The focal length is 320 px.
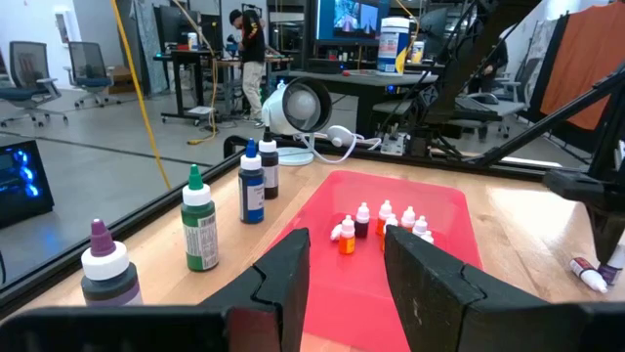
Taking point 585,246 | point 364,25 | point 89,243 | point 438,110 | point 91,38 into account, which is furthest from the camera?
point 91,38

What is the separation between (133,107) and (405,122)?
5153 mm

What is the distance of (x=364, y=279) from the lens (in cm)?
34.9

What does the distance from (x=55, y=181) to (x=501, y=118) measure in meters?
2.94

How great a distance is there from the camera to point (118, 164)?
2767mm

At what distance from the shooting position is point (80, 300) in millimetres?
301

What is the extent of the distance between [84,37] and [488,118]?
505.1cm

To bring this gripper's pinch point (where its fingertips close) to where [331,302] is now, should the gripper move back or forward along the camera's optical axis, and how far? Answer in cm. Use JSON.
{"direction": "forward", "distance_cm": 15.4}

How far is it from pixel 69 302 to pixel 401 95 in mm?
1052

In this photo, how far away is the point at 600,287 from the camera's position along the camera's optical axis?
13.68 inches

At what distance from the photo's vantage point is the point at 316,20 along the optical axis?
3.814 feet

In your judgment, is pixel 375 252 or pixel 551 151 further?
pixel 551 151

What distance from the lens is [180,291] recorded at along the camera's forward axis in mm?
320

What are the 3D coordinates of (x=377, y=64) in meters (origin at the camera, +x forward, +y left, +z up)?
(1.307, -0.258, 0.480)

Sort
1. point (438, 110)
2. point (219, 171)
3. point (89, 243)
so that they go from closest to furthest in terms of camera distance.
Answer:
point (89, 243) < point (219, 171) < point (438, 110)

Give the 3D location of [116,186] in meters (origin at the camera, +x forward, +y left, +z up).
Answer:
(2.371, 1.500, -0.047)

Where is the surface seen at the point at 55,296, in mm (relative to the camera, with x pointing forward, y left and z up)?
(304, 253, -113)

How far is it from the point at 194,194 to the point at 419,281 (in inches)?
11.04

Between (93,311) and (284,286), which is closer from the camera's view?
(93,311)

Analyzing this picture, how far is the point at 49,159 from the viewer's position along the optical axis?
9.134 ft

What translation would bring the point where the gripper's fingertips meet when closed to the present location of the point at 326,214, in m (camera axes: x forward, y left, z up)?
(0.328, -0.006, -0.029)

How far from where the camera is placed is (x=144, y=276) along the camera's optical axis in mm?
338

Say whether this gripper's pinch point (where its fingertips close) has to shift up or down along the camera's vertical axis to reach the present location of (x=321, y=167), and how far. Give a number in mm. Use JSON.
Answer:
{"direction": "up", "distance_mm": 45}

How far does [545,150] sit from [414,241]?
161.96 inches

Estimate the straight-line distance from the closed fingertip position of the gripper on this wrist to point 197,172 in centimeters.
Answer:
24.0

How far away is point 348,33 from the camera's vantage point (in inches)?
49.54
